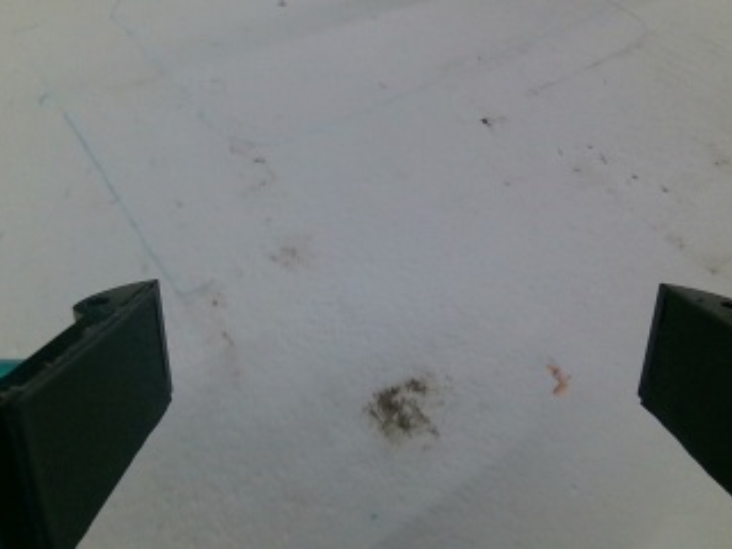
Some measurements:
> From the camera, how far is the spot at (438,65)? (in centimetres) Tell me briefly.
Roughly 28.0 cm from the viewpoint.
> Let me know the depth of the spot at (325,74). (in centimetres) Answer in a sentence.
I'd estimate 26.7 cm.
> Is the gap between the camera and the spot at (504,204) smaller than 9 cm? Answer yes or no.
no
